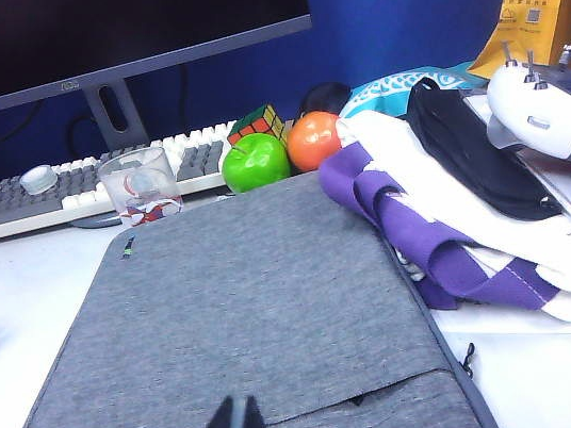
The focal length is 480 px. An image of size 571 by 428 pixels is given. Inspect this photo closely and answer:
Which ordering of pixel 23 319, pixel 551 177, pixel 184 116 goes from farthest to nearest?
pixel 184 116 → pixel 23 319 → pixel 551 177

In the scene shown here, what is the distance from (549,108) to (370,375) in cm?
22.3

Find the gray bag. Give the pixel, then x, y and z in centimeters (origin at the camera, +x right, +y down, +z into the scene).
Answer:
[258, 326], at (-2.0, 8.2, 35.4)

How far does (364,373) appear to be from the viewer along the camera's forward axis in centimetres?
28.7

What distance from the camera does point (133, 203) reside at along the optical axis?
0.562 meters

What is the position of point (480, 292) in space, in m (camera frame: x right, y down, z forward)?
(0.124, 0.050, 0.310)

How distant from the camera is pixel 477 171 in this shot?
1.341 ft

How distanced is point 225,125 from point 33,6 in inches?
10.90

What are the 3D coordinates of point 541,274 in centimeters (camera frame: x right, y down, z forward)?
(16.0, 3.8, 30.5)

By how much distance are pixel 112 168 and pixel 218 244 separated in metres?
0.217

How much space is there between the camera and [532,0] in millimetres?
528

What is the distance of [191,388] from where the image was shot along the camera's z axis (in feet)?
1.034

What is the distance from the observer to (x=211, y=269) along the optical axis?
43.7 cm

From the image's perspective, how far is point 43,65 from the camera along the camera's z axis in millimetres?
607

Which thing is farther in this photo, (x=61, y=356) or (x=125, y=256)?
(x=125, y=256)

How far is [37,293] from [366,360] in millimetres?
394

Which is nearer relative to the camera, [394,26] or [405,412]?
[405,412]

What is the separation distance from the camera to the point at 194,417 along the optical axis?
0.960 ft
